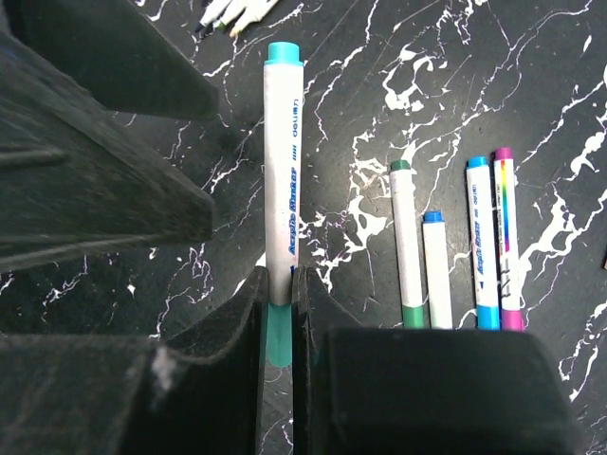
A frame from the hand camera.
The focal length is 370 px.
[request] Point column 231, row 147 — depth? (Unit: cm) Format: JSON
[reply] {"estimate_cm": 25.5}
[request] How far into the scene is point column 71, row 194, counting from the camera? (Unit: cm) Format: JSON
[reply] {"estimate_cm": 7.7}
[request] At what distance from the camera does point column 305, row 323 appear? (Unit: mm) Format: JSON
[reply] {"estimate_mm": 87}
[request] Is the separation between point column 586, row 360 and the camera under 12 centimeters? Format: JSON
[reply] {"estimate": false}
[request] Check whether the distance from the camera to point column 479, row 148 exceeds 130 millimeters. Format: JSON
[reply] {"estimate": true}
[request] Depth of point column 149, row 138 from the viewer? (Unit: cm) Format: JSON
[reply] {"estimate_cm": 26.3}
